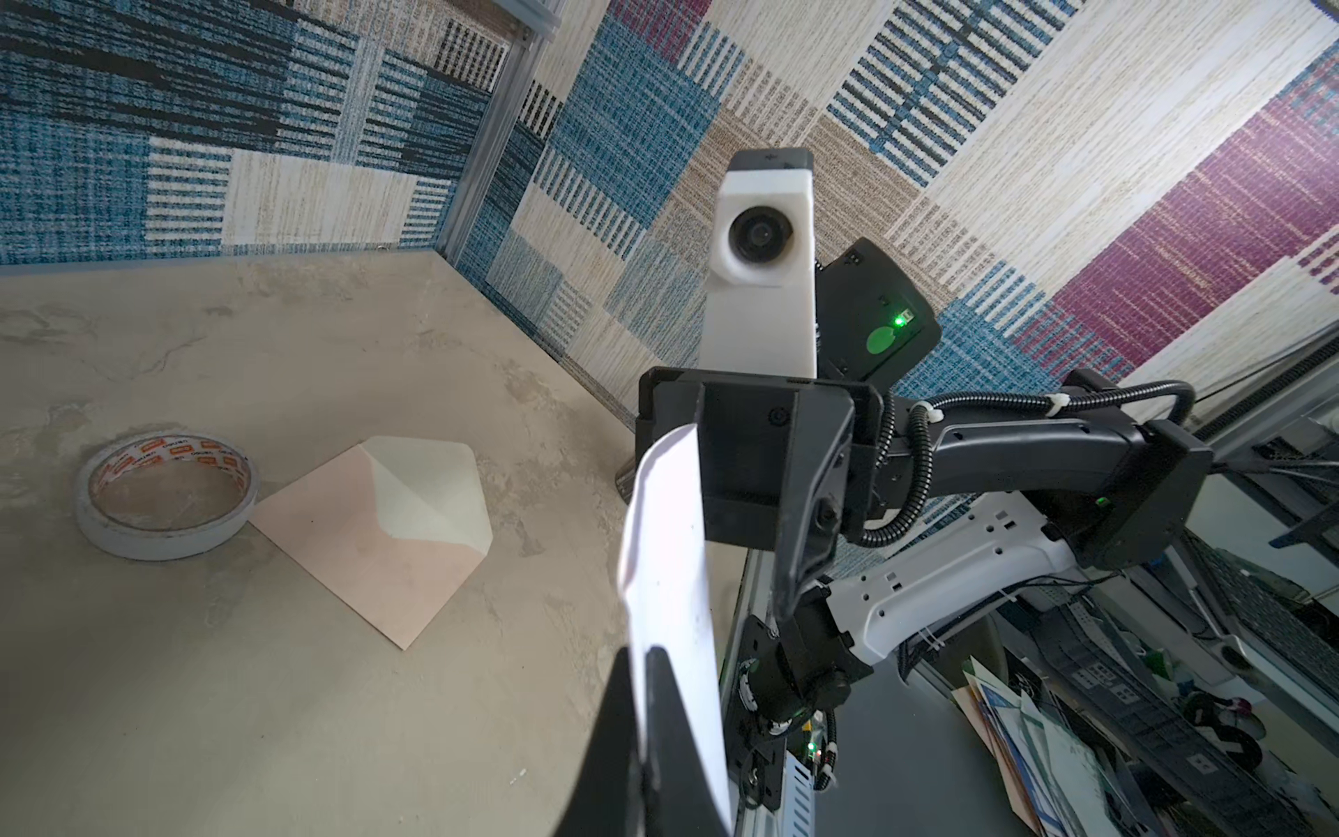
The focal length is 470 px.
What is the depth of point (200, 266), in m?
0.50
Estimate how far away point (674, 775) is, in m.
0.06
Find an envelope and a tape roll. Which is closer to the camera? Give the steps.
Envelope: at (383, 524), depth ~ 42.4 cm
Tape roll: at (141, 451), depth ~ 34.0 cm
Comparison: 34.0 < 42.4
Closer: tape roll
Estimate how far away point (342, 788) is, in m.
0.29
